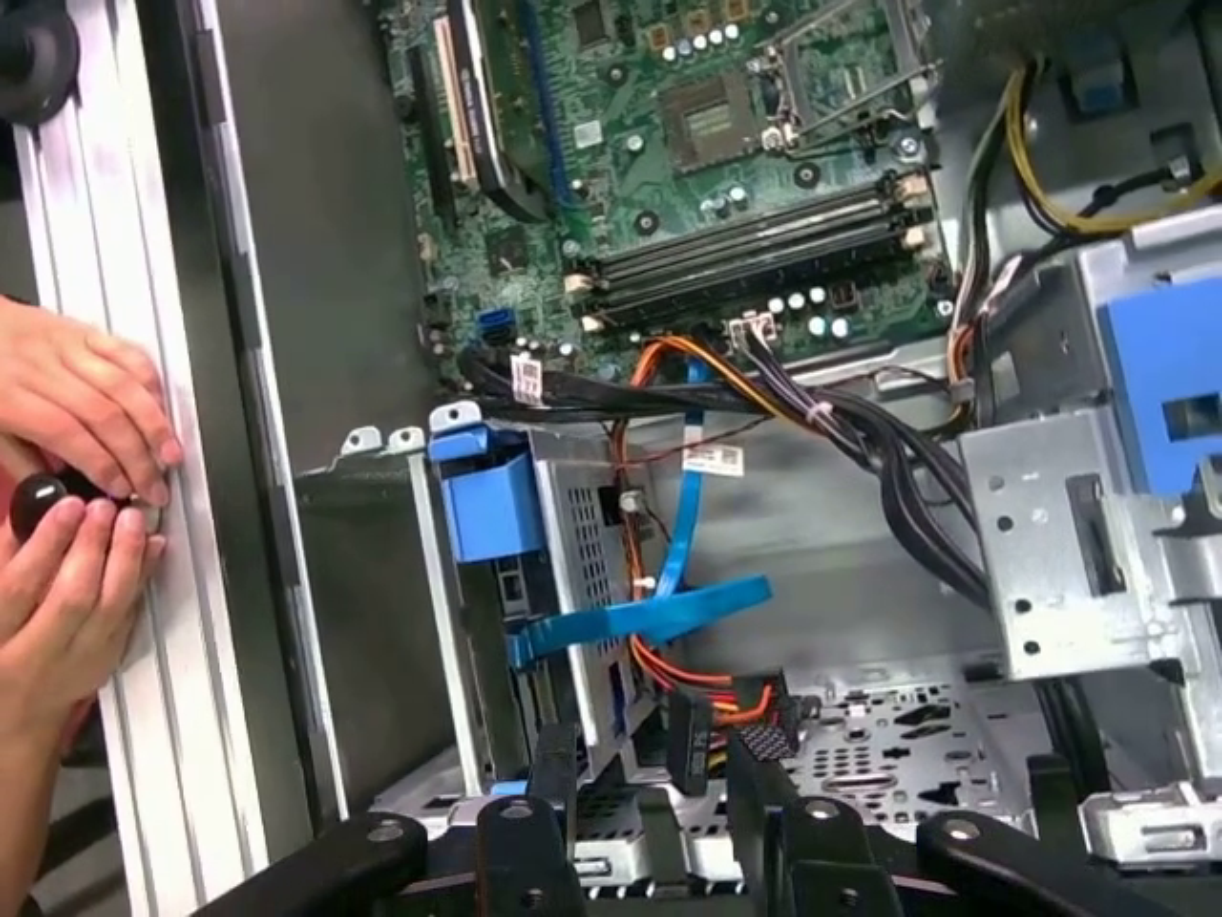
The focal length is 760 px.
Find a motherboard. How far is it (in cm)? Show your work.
Location: (634, 170)
Opposite edges: (414, 200), (925, 150)
Apparent span = √((925 − 414)² + (200 − 150)²) = 513 px
True span ≈ 25.0 cm
Depth = focal length × true span / apparent span = 760 × 25.0 / 513 = 37.0 cm
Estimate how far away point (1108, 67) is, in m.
0.311
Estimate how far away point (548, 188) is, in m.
0.354
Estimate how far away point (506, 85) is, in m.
0.324
